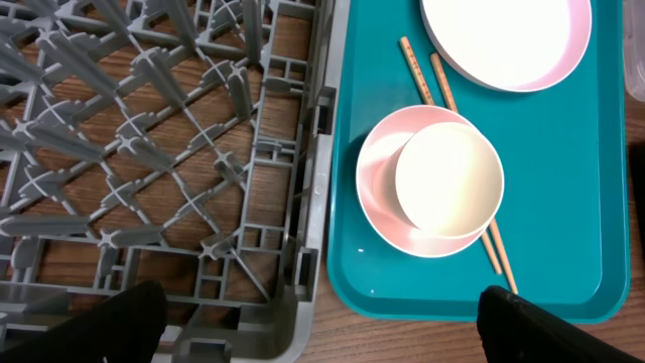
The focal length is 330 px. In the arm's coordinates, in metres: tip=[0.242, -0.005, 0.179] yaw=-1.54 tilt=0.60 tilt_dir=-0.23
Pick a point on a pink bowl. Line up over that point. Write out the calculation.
Pink bowl: at (375, 192)
Spot straight below the gripper: (292, 260)
Offset right in the image: about 0.064 m
Offset up in the image: about 0.045 m
Image right, in the arm's axes = (cos(yaw), sin(yaw)) = (cos(-1.54), sin(-1.54)) = (0.031, -1.000)
Image up, in the arm's axes = (-sin(yaw), cos(yaw)) = (1.000, 0.031)
Move = offset right * image right + offset up * image up = 0.064 * (0.031, -1.000) + 0.045 * (1.000, 0.031) = (0.047, -0.063) m
Target = tip + move = (0.242, -0.005) + (0.047, -0.063) = (0.289, -0.068) m
Length of the move = sqrt(0.047^2 + (-0.063)^2) = 0.079 m
Lined up before the move (within 0.02 m)? 0.079 >= 0.02, so no
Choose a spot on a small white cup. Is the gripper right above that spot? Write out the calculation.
Small white cup: at (448, 182)
Spot straight below the gripper: (292, 260)
Offset right in the image: about 0.106 m
Offset up in the image: about 0.050 m
Image right, in the arm's axes = (cos(yaw), sin(yaw)) = (cos(-1.54), sin(-1.54)) = (0.031, -1.000)
Image up, in the arm's axes = (-sin(yaw), cos(yaw)) = (1.000, 0.031)
Move = offset right * image right + offset up * image up = 0.106 * (0.031, -1.000) + 0.050 * (1.000, 0.031) = (0.053, -0.104) m
Target = tip + move = (0.242, -0.005) + (0.053, -0.104) = (0.295, -0.109) m
Length of the move = sqrt(0.053^2 + (-0.104)^2) = 0.117 m
Lined up (within 0.02 m)? 0.117 >= 0.02, so no
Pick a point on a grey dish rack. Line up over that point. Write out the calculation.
Grey dish rack: at (152, 151)
Spot straight below the gripper: (292, 260)
Offset right in the image: about -0.088 m
Offset up in the image: about 0.066 m
Image right, in the arm's axes = (cos(yaw), sin(yaw)) = (cos(-1.54), sin(-1.54)) = (0.031, -1.000)
Image up, in the arm's axes = (-sin(yaw), cos(yaw)) = (1.000, 0.031)
Move = offset right * image right + offset up * image up = -0.088 * (0.031, -1.000) + 0.066 * (1.000, 0.031) = (0.063, 0.090) m
Target = tip + move = (0.242, -0.005) + (0.063, 0.090) = (0.305, 0.085) m
Length of the move = sqrt(0.063^2 + 0.090^2) = 0.110 m
Lined up before the move (within 0.02 m)? 0.110 >= 0.02, so no
